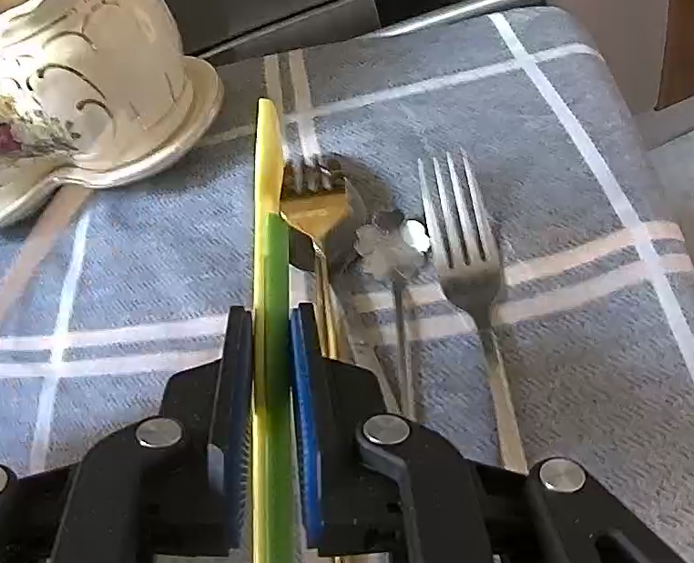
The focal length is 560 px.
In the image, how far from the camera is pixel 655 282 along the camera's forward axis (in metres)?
0.178

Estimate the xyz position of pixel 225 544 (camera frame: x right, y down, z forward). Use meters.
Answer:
(-0.015, 0.036, 0.069)

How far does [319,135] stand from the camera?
263 millimetres

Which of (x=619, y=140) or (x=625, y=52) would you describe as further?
(x=625, y=52)

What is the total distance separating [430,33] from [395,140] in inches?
3.31

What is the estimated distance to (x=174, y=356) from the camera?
21.3 centimetres

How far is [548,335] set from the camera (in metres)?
0.181

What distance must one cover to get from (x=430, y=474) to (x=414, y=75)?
233 mm

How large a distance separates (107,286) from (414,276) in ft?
0.456

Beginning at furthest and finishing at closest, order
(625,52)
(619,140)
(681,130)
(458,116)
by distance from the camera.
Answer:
(681,130)
(625,52)
(458,116)
(619,140)

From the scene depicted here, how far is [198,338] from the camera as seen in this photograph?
0.216m

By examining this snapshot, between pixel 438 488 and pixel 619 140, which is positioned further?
pixel 619 140

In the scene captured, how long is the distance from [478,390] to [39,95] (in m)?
0.209

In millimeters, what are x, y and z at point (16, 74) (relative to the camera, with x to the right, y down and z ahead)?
(-139, -85, 196)

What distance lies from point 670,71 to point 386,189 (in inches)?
26.45

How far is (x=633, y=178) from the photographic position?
203 mm

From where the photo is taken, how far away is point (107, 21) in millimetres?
199

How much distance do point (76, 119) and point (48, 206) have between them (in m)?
0.092

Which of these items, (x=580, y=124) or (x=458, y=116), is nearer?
(x=580, y=124)

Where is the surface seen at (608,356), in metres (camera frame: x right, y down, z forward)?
(0.087, 0.028, 0.171)

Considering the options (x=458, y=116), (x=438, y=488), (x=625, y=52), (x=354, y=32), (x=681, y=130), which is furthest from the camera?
(x=681, y=130)

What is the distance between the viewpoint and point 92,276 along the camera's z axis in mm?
247

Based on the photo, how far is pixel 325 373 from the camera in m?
0.099
